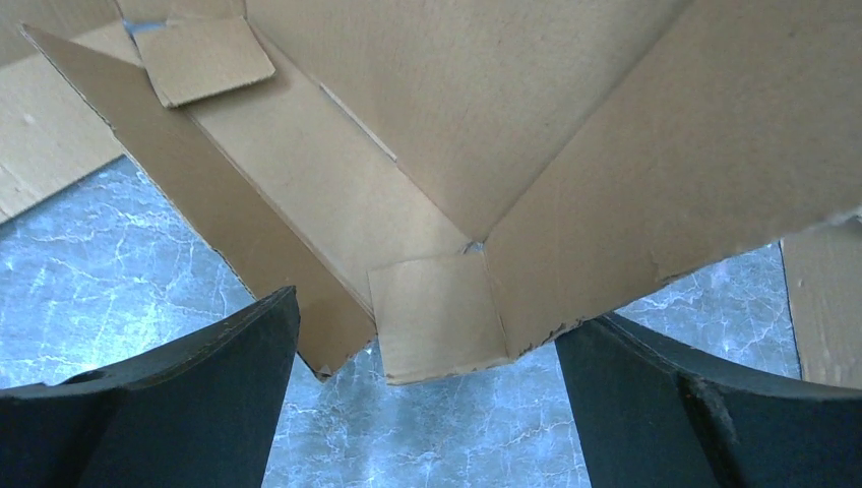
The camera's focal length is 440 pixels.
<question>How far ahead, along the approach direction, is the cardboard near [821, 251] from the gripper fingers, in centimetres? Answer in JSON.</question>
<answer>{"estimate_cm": 8.9}</answer>
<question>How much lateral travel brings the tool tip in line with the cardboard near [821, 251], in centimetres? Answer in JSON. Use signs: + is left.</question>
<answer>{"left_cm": -25.0}</answer>
